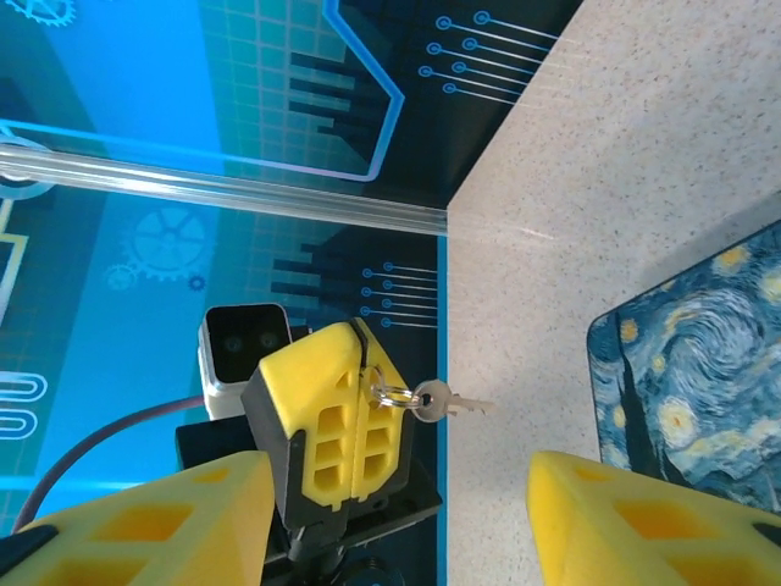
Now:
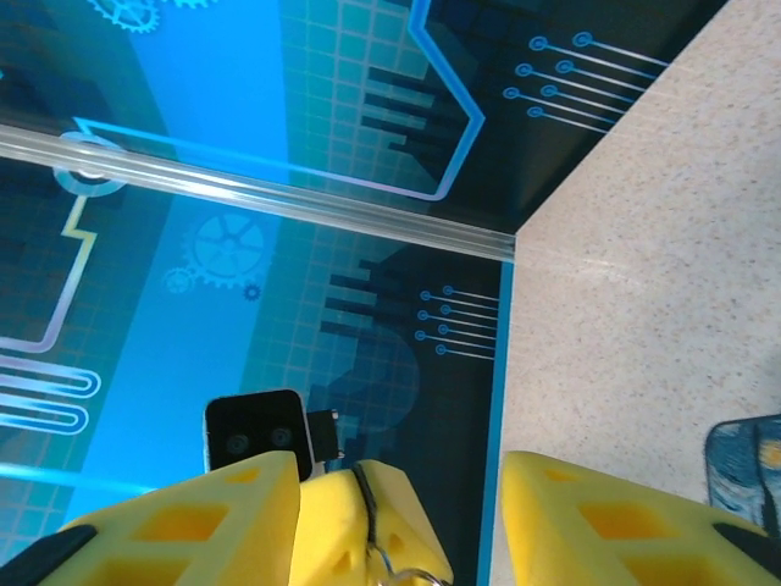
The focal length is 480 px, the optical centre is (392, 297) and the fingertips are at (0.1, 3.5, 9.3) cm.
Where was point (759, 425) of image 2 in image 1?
[618, 312]
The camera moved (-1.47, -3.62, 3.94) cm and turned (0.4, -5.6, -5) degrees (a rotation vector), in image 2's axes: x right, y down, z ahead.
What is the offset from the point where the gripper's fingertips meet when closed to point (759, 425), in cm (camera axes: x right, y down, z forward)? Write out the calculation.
Same point in image 1: (618, 312)
Lens distortion: small
Without the rotation = (618, 312) rotated by (-0.4, 5.6, 5) degrees = (676, 339)
Shift in y = 339 - 425 = -86 px
Pixels from centre = 339 - 297 = 42 px
Depth = (focal length * move down - pixels from centre * move ahead) / shift = (480 * (-3.62) - 42 * 3.94) / (-86) = (-1737.6 - 165.48) / (-86) = -1903.08 / (-86) = 22.1 cm
Right of the camera ~ 17.2 cm
Down from the camera ~ 6.0 cm
Offset = (right, down, depth) - fingertips = (17.2, 6.0, 22.1) - (0.1, 3.5, 9.3) = (17.1, 2.5, 12.8) cm
Between the fingers? no
